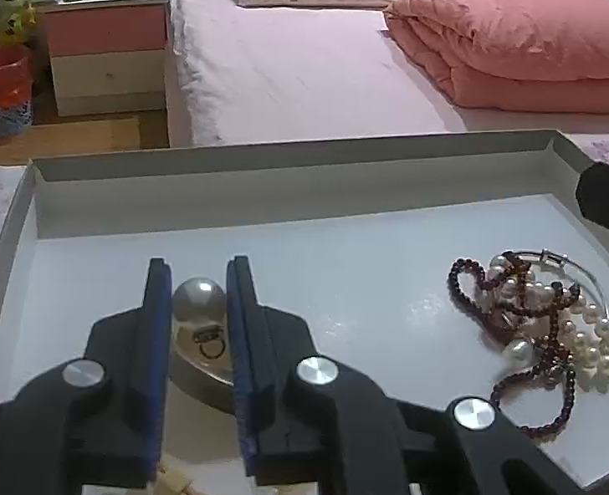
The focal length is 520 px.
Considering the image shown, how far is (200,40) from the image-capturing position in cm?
126.1

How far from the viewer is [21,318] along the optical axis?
0.190 meters

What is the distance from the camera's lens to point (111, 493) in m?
0.146

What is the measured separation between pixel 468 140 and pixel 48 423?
28.1cm

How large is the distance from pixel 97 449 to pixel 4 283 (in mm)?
146

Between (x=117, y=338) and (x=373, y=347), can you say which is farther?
(x=373, y=347)

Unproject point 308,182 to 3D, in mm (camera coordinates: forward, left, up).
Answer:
(270, -2, 34)

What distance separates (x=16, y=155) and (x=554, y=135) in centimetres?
165.6

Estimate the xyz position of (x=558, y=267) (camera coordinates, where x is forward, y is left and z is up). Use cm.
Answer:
(25.4, -13.8, -1.7)

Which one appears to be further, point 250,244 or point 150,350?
point 250,244

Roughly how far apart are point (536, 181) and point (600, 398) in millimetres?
160

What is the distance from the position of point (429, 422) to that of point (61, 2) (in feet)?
5.932

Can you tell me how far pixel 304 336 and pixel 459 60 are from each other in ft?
3.744

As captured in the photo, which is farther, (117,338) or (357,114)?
(357,114)

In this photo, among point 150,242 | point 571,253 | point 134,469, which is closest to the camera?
point 134,469

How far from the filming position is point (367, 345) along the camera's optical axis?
0.688 ft

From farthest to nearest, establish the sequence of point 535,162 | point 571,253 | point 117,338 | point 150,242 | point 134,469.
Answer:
1. point 535,162
2. point 571,253
3. point 150,242
4. point 117,338
5. point 134,469

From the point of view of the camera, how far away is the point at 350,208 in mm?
275

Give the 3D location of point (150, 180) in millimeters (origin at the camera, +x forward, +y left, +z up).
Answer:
(246, 76, 33)

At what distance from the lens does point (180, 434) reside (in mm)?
168

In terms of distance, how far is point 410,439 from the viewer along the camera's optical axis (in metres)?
0.074

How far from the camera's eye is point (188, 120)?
1.044 meters

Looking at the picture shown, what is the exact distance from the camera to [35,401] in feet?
0.212
